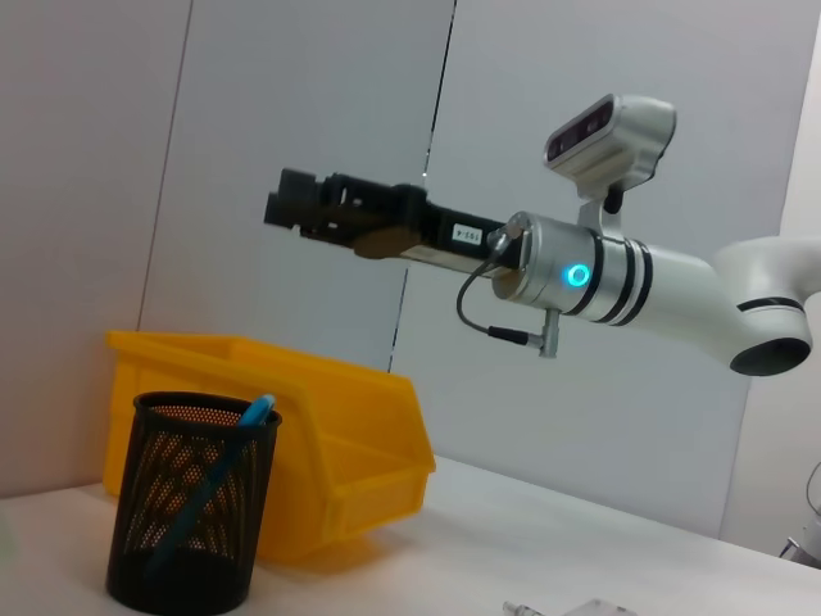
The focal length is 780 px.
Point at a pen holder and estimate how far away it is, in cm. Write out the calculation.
Pixel: (186, 435)
Edges: (120, 494), (261, 516)
Size in the image = √((261 − 120)² + (516 − 494)²) = 143 px
Real size ≈ 7.6 cm
Distance from the camera = focal length × real size / size in the image = 780 × 7.6 / 143 = 41.5 cm
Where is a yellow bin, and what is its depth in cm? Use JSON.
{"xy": [354, 456], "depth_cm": 61.0}
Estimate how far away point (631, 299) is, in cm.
53.1
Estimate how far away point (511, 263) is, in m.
0.510
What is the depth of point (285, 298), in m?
0.770
